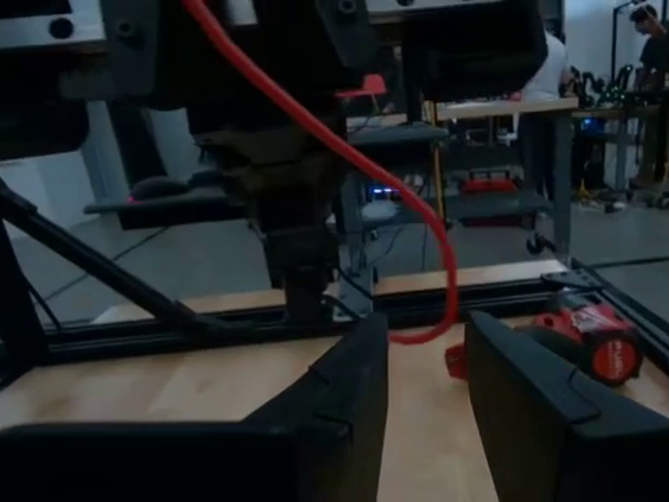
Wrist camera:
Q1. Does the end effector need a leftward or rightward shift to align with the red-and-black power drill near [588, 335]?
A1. Right

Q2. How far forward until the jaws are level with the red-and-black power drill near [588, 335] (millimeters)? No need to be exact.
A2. Around 260mm

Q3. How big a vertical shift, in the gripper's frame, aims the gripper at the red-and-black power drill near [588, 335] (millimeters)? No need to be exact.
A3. Down 157mm

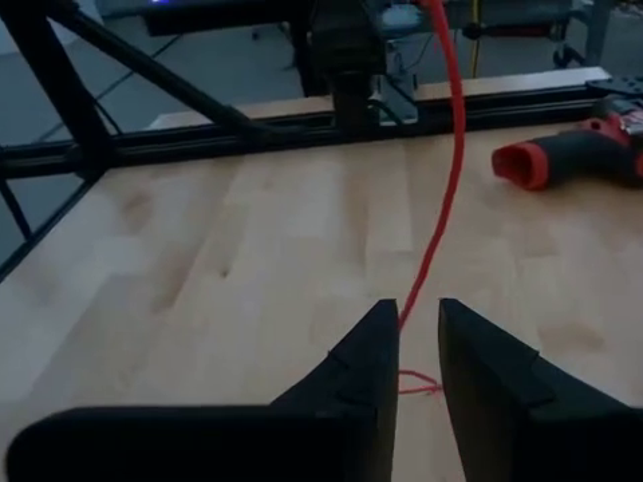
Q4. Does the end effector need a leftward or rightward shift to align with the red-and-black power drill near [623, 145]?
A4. Right

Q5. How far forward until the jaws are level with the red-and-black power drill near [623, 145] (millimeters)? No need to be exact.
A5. Around 330mm

